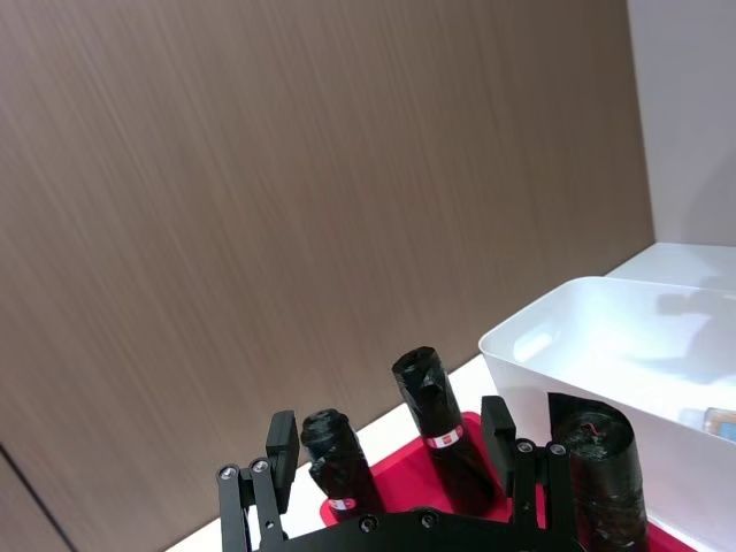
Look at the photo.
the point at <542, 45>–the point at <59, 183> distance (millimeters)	663
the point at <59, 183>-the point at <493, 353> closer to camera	point at <59, 183>
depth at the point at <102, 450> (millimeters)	468
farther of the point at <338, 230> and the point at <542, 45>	point at <542, 45>
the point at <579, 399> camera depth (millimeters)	282
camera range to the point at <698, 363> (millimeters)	477
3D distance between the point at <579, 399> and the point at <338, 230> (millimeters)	353
